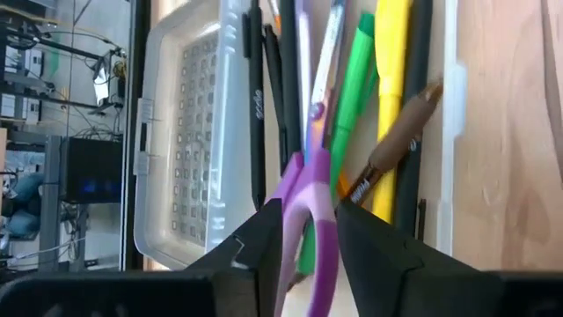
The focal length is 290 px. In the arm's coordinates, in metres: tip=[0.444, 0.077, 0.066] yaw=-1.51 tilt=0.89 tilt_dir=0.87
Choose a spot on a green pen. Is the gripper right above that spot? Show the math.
Green pen: at (352, 97)
Going straight down, the gripper lands at: (317, 211)
Offset right in the picture ≈ 0.002 m
Offset up in the picture ≈ 0.057 m
Picture right, in the arm's axes = (cos(yaw), sin(yaw)) = (cos(-1.51), sin(-1.51)) = (0.061, -0.998)
Picture up, in the arm's axes = (-sin(yaw), cos(yaw)) = (0.998, 0.061)
Move = offset right * picture right + offset up * picture up = 0.002 * (0.061, -0.998) + 0.057 * (0.998, 0.061) = (0.057, 0.001) m
Target = tip + move = (0.444, 0.077) + (0.057, 0.001) = (0.501, 0.078) m
Length of the move = sqrt(0.057^2 + 0.001^2) = 0.057 m
Lined up (within 0.02 m)? 0.057 >= 0.02, so no
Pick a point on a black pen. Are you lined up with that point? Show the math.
Black pen: at (257, 114)
Going straight down, the gripper lands at: (317, 211)
Offset right in the picture ≈ -0.063 m
Offset up in the picture ≈ 0.064 m
Picture right, in the arm's axes = (cos(yaw), sin(yaw)) = (cos(-1.51), sin(-1.51)) = (0.061, -0.998)
Picture up, in the arm's axes = (-sin(yaw), cos(yaw)) = (0.998, 0.061)
Move = offset right * picture right + offset up * picture up = -0.063 * (0.061, -0.998) + 0.064 * (0.998, 0.061) = (0.060, 0.067) m
Target = tip + move = (0.444, 0.077) + (0.060, 0.067) = (0.504, 0.144) m
Length of the move = sqrt(0.060^2 + 0.067^2) = 0.090 m
Lined up (within 0.02 m)? 0.090 >= 0.02, so no
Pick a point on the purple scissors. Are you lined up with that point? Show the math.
Purple scissors: at (308, 211)
Going straight down, the gripper lands at: (317, 211)
Offset right in the picture ≈ -0.010 m
Offset up in the picture ≈ 0.001 m
Picture right, in the arm's axes = (cos(yaw), sin(yaw)) = (cos(-1.51), sin(-1.51)) = (0.061, -0.998)
Picture up, in the arm's axes = (-sin(yaw), cos(yaw)) = (0.998, 0.061)
Move = offset right * picture right + offset up * picture up = -0.010 * (0.061, -0.998) + 0.001 * (0.998, 0.061) = (0.000, 0.010) m
Target = tip + move = (0.444, 0.077) + (0.000, 0.010) = (0.444, 0.087) m
Length of the move = sqrt(0.000^2 + 0.010^2) = 0.010 m
Lined up (within 0.02 m)? 0.010 < 0.02, so yes
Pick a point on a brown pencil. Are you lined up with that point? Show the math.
Brown pencil: at (391, 150)
Going straight down, the gripper lands at: (317, 211)
Offset right in the picture ≈ 0.020 m
Offset up in the picture ≈ 0.027 m
Picture right, in the arm's axes = (cos(yaw), sin(yaw)) = (cos(-1.51), sin(-1.51)) = (0.061, -0.998)
Picture up, in the arm's axes = (-sin(yaw), cos(yaw)) = (0.998, 0.061)
Move = offset right * picture right + offset up * picture up = 0.020 * (0.061, -0.998) + 0.027 * (0.998, 0.061) = (0.028, -0.018) m
Target = tip + move = (0.444, 0.077) + (0.028, -0.018) = (0.472, 0.059) m
Length of the move = sqrt(0.028^2 + (-0.018)^2) = 0.033 m
Lined up (within 0.02 m)? 0.033 >= 0.02, so no
